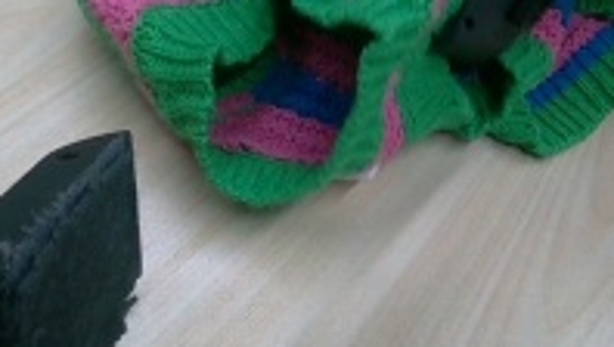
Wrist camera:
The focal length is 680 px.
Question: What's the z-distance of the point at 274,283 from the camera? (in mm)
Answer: 167 millimeters

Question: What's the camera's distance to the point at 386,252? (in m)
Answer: 0.178 meters

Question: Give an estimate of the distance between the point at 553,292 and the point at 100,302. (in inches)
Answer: 5.3 inches

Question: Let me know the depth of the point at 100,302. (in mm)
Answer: 84 millimeters

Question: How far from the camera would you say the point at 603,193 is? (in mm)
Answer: 205 millimeters

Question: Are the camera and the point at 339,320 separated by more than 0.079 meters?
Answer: Yes

